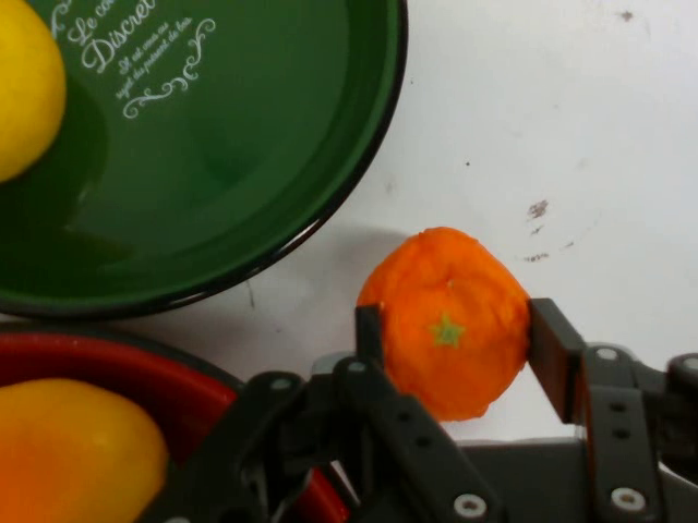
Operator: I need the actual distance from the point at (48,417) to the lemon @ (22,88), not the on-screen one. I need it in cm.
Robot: ~10.6 centimeters
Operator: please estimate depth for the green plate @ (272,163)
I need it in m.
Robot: ~0.259 meters
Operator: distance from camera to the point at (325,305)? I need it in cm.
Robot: ~25.9 centimeters
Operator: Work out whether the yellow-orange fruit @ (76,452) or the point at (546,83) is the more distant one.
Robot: The point at (546,83)
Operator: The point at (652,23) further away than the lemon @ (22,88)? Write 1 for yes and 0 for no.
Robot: 1
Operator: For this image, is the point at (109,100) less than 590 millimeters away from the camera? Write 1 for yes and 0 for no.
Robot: 1
